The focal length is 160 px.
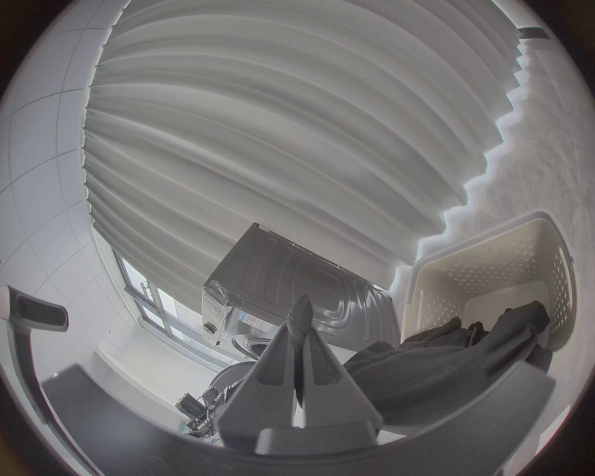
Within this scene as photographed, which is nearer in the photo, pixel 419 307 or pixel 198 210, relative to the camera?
pixel 419 307

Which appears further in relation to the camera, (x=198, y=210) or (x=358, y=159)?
(x=198, y=210)

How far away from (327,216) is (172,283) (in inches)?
54.90

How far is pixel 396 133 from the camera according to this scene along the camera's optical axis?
0.471 meters

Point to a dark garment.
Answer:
(434,372)

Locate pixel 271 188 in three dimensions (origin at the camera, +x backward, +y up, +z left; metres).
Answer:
(-0.685, 0.215, 0.114)

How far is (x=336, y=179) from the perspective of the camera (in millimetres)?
667

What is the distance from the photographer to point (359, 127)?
1.689 ft

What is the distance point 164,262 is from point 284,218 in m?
1.094

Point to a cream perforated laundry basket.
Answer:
(495, 261)

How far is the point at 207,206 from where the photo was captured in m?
0.814

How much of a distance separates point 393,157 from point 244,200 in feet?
2.230

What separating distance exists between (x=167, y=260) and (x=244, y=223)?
810 millimetres

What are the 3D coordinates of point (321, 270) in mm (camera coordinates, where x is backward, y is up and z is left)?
(-701, -143, -103)

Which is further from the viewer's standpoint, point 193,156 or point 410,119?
point 193,156

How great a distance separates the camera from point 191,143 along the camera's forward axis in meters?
0.571

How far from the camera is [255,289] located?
48.2 centimetres

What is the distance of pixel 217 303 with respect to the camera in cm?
41.5

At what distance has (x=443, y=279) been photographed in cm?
36.5
